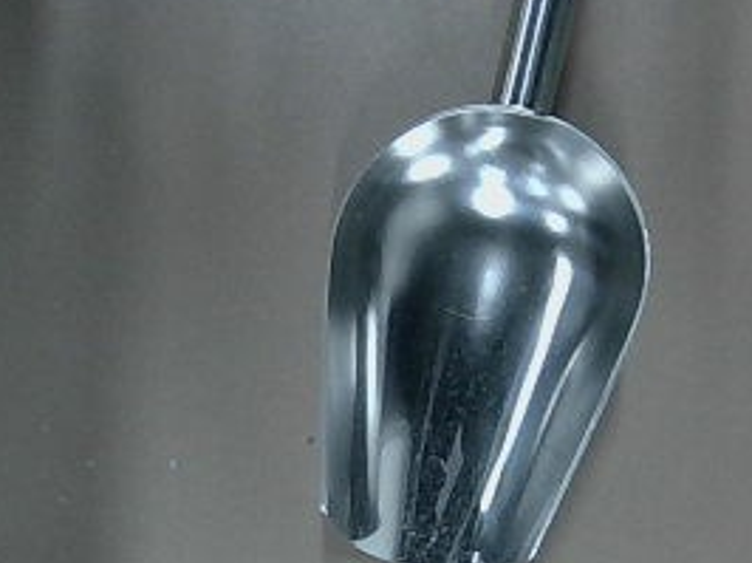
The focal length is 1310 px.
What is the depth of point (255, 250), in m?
0.437
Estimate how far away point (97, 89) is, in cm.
43.7
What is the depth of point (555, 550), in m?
0.437
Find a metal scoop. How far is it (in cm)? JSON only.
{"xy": [490, 270], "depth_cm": 41.0}
